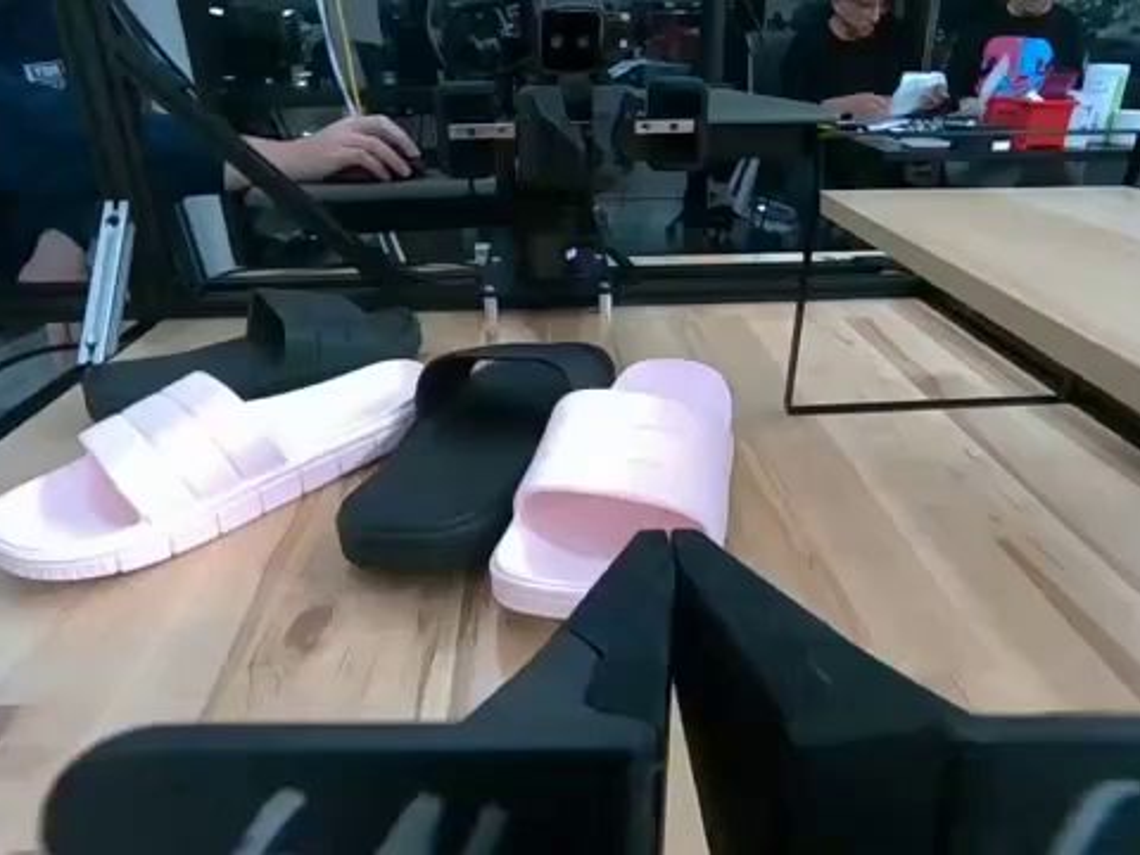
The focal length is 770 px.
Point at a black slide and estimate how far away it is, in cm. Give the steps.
Position in the image: (312, 340)
Edge pixels: (85, 392), (390, 309)
Size in pixels = sqrt((390 - 85)^2 + (392 - 309)^2) = 316 px
Physical size: about 22.2 cm
Depth = focal length * physical size / size in pixels = 770 * 22.2 / 316 = 54.1 cm
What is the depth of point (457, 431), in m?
0.444
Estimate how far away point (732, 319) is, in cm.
71.1
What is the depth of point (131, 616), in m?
0.343
